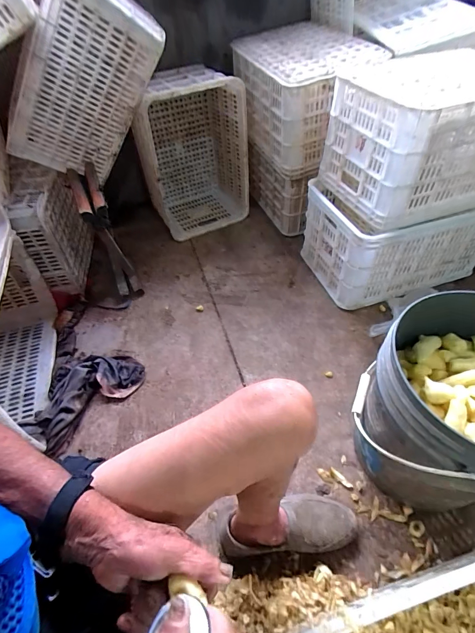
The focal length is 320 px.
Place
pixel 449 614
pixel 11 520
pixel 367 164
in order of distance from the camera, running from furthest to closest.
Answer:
pixel 367 164, pixel 449 614, pixel 11 520

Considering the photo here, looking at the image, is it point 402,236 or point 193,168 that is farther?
point 193,168

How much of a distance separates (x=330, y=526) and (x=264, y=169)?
1.21 meters

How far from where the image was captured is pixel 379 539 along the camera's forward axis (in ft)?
2.16

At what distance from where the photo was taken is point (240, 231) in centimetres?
140.1

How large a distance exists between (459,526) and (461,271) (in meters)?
0.79

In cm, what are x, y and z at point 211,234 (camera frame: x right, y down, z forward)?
(-10.7, -34.4, 135.1)

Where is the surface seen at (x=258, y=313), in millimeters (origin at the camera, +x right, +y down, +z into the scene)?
(69, -10, 1081)

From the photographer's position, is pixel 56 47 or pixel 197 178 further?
pixel 197 178

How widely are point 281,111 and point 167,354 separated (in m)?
0.84

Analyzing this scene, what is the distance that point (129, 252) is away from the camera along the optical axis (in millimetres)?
1362

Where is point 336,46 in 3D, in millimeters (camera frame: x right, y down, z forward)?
(309, -840, 1007)

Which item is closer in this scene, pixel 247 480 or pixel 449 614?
pixel 247 480

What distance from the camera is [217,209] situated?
1.48 metres

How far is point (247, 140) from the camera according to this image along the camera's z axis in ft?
4.31

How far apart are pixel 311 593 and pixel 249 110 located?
4.726ft

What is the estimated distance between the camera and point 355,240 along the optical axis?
0.87 metres

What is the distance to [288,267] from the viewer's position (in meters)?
1.20

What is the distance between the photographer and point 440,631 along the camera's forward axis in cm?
52.4

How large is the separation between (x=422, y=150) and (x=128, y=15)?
2.733 feet

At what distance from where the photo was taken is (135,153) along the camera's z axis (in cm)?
142.3

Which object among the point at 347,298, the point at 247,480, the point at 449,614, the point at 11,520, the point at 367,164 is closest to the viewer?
the point at 11,520

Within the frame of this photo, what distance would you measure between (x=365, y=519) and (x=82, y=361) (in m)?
0.81
